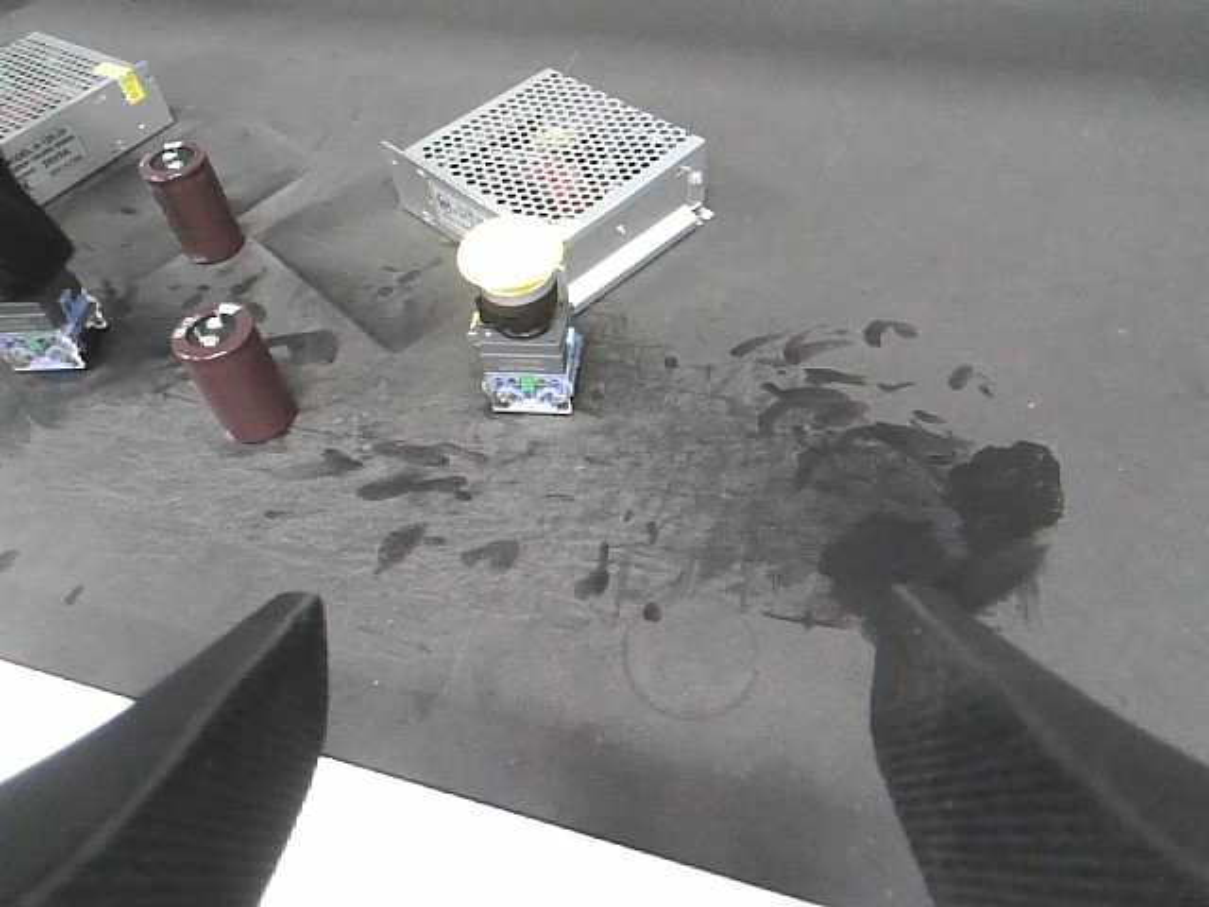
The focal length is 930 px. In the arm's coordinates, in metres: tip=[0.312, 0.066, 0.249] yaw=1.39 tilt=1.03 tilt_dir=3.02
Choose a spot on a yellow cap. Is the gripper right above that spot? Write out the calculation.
Yellow cap: pixel (510, 254)
Going straight down, the gripper lands: below the image
Gap right in the image: about -0.042 m
Gap up in the image: about 0.202 m
Image right, in the arm's axes = (cos(yaw), sin(yaw)) = (cos(1.39), sin(1.39)) = (0.180, 0.984)
Image up, in the arm's axes = (-sin(yaw), cos(yaw)) = (-0.984, 0.180)
Move = gap right * image right + gap up * image up = -0.042 * (0.180, 0.984) + 0.202 * (-0.984, 0.180) = (-0.206, -0.005) m
New position = tip + move = (0.312, 0.066) + (-0.206, -0.005) = (0.106, 0.061) m
Distance to move = sqrt((-0.206)^2 + (-0.005)^2) = 0.206 m
Lined up (within 0.02 m)? 0.206 >= 0.02, so no
